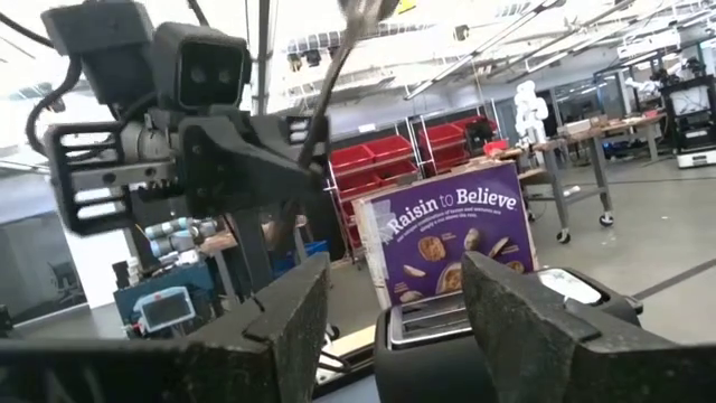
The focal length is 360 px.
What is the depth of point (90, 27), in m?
0.233
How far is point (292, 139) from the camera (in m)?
0.279
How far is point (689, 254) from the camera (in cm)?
235.5
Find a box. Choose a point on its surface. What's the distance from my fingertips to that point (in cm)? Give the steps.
Where the fingertips would meet: pixel (394, 264), depth ≈ 10.9 cm
Box: pixel (433, 218), depth ≈ 44.8 cm
Ahead = object depth − fingertip depth = 44.8 − 10.9 = 33.9 cm
Right of the fingertips ≈ 8.1 cm
Down from the fingertips ≈ 0.1 cm
Straight-line distance = √(ahead² + right² + down²) = √(33.9² + 8.1² + 0.1²) = 34.9 cm
